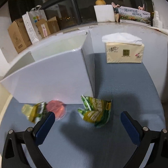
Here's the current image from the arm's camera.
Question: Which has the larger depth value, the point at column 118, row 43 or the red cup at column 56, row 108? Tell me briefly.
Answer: The point at column 118, row 43, I'd say.

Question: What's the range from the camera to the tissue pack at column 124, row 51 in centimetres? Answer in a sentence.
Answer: Its depth is about 21.4 cm.

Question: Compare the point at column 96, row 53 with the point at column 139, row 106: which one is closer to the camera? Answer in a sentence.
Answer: The point at column 139, row 106 is nearer the lens.

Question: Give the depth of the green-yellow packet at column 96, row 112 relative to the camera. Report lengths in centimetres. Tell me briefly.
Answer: 11.7 cm or so.

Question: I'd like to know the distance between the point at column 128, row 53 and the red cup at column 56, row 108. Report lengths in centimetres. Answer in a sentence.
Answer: That's roughly 25.6 cm.

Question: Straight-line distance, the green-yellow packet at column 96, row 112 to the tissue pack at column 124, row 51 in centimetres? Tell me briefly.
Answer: Looks like 20.8 cm.

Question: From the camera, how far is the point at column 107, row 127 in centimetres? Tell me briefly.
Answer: About 12.4 cm from the camera.

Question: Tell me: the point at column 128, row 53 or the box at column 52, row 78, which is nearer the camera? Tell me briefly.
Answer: Looks like the box at column 52, row 78.

